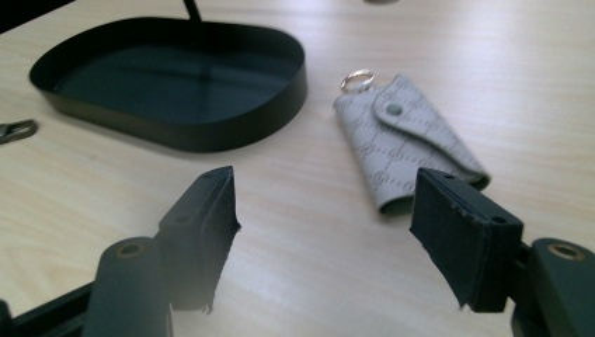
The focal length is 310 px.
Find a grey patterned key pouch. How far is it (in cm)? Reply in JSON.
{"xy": [403, 139], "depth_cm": 18.9}
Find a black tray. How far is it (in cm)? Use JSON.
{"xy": [187, 83], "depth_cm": 30.4}
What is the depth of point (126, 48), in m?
0.375
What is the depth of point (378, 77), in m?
0.278
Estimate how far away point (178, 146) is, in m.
0.235
